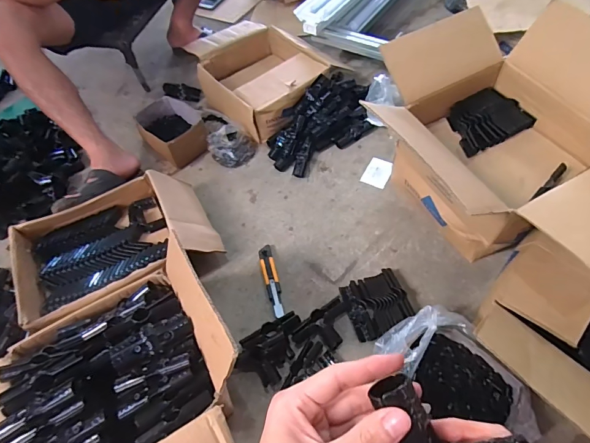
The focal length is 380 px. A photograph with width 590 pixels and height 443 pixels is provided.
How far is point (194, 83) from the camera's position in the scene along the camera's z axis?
53.32 inches

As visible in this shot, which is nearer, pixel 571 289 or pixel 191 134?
pixel 571 289

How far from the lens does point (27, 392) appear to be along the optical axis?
2.029 ft

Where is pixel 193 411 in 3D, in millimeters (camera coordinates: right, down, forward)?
(-167, 312, 630)

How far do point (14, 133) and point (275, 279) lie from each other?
0.97 m

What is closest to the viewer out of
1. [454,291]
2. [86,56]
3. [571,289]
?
[571,289]

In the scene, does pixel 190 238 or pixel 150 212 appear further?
pixel 150 212

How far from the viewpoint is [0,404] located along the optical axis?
0.62 metres

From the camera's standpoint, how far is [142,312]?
26.78 inches

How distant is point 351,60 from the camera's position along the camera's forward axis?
1.37 meters

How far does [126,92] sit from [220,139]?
0.51 metres

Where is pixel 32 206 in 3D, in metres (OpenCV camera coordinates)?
(-0.700, -0.040, 1.024)

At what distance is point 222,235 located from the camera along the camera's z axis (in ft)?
3.23

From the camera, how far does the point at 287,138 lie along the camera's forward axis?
1097 millimetres

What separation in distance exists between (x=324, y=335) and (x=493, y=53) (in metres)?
0.70

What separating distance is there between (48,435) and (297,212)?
0.67m

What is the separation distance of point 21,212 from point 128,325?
0.57 metres

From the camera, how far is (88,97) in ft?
4.19

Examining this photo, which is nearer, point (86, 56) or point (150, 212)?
point (150, 212)

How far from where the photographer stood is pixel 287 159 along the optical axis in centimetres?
107.9

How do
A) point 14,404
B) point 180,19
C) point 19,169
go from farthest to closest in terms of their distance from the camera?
point 180,19 → point 19,169 → point 14,404

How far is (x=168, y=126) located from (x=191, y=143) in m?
0.16

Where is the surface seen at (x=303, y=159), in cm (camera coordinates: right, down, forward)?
(2.5, -17.4, 107.4)
